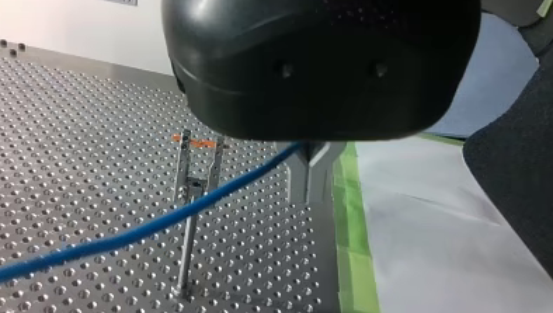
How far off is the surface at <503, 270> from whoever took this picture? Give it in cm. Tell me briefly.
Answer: Roughly 53.1 centimetres.
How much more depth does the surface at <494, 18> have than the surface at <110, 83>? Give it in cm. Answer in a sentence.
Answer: The surface at <494, 18> sits 44.3 centimetres further back.
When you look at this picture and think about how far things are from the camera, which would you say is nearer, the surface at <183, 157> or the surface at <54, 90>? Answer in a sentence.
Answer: That's the surface at <183, 157>.
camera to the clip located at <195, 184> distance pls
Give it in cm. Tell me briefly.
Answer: Maybe 32.4 centimetres.
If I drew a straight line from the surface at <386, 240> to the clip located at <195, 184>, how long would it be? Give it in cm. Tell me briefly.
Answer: Just about 28.6 centimetres.
